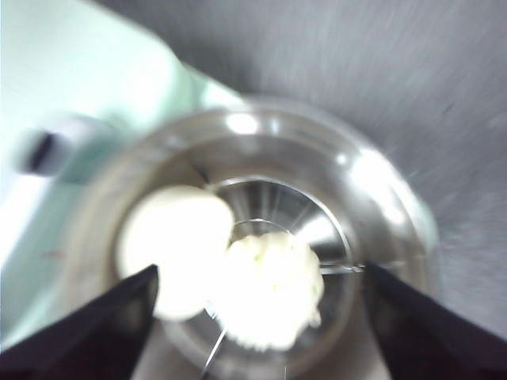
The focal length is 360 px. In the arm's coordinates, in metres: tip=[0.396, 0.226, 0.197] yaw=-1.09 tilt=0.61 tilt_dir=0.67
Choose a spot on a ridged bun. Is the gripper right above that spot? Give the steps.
Ridged bun: pixel (273, 288)
Where the gripper would land: (272, 273)
Error right in the image ≈ 0.000 m
Error up in the image ≈ -0.006 m
Image right, in the arm's axes = (cos(yaw), sin(yaw)) = (cos(-1.09), sin(-1.09)) = (0.462, -0.887)
Image up, in the arm's axes = (-sin(yaw), cos(yaw)) = (0.887, 0.462)
Move = error right · image right + error up · image up = 0.000 · (0.462, -0.887) + (-0.006) · (0.887, 0.462) = (-0.005, -0.003) m
Goal = tip + move = (0.396, 0.226) + (-0.005, -0.003) = (0.391, 0.223) m
Length of the move = √((-0.005)² + (-0.003)²) = 0.006 m
Lined up (within 0.02 m)? 0.006 < 0.02, so yes
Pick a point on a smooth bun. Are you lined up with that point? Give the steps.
Smooth bun: pixel (177, 245)
Where the gripper would land: (272, 273)
Error right in the image ≈ -0.041 m
Error up in the image ≈ 0.012 m
Image right, in the arm's axes = (cos(yaw), sin(yaw)) = (cos(-1.09), sin(-1.09)) = (0.462, -0.887)
Image up, in the arm's axes = (-sin(yaw), cos(yaw)) = (0.887, 0.462)
Move = error right · image right + error up · image up = -0.041 · (0.462, -0.887) + 0.012 · (0.887, 0.462) = (-0.008, 0.042) m
Goal = tip + move = (0.396, 0.226) + (-0.008, 0.042) = (0.388, 0.268) m
Length of the move = √((-0.008)² + 0.042²) = 0.043 m
Lined up (within 0.02 m)? 0.043 ≥ 0.02, so no
